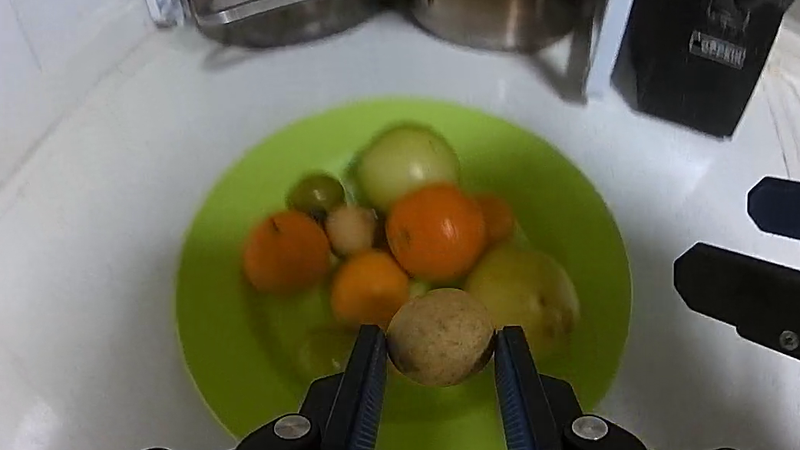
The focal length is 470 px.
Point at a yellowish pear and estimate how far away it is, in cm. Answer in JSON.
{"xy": [527, 296], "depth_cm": 16.8}
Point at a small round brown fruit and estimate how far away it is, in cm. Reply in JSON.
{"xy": [438, 334], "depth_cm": 11.3}
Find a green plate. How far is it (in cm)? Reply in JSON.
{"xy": [214, 313], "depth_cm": 19.6}
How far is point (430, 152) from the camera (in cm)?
21.9
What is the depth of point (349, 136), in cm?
27.0
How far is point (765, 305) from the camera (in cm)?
8.6
